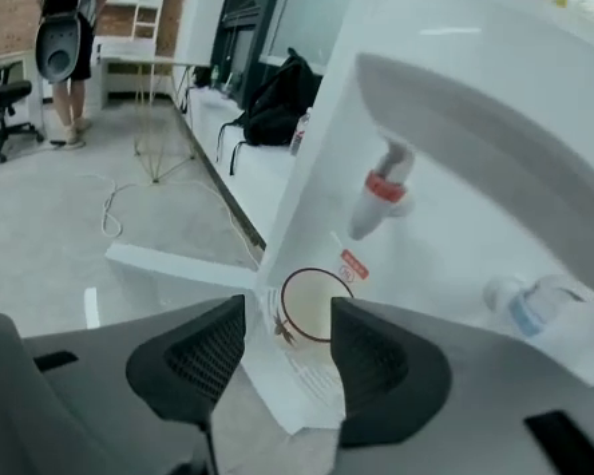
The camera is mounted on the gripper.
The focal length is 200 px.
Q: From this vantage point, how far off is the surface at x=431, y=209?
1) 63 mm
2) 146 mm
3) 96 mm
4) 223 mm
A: 2
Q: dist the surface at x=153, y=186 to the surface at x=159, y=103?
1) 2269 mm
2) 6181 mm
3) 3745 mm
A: 1
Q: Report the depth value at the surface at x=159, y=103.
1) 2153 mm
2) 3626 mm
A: 1
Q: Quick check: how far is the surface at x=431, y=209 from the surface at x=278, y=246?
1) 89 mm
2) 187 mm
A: 2
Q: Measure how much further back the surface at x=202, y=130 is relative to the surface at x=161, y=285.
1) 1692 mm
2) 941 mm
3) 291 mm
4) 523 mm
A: 2
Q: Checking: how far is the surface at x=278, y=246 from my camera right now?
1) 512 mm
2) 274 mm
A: 2
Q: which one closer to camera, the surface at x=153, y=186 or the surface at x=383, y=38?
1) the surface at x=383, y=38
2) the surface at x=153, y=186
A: 1
